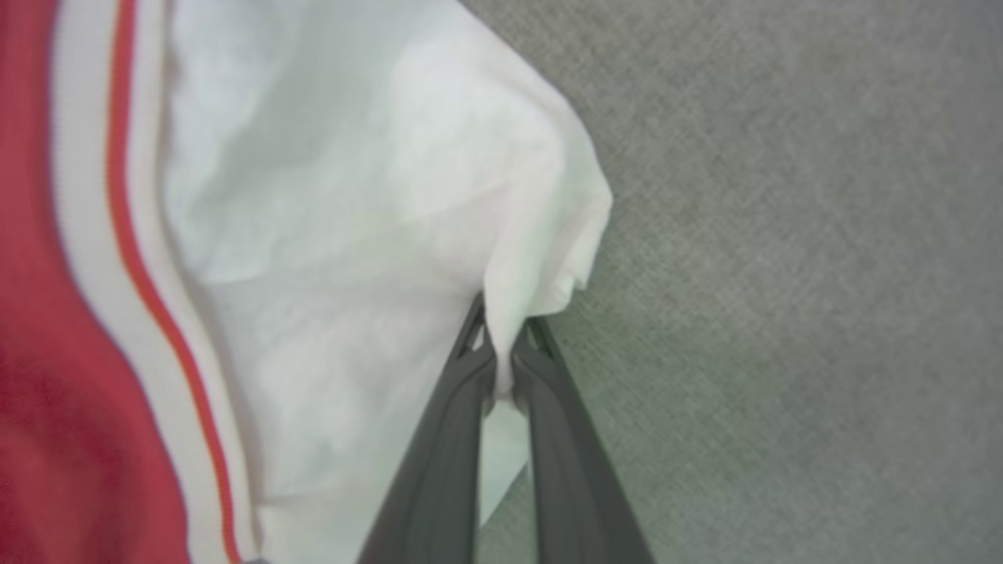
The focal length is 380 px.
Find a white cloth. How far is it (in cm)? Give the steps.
Position in the image: (385, 185)
Edge pixels: (190, 282), (584, 282)
Size in the image = 584 − 190 = 394 px
Physical size ≈ 9.3 cm
Distance = focal length × physical size ÷ size in the image = 380 × 9.3 ÷ 394 = 9.0 cm
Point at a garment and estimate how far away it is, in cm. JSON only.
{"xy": [273, 206], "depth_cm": 8.4}
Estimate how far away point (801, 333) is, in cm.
10.1
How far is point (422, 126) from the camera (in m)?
0.083
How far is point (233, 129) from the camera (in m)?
0.078
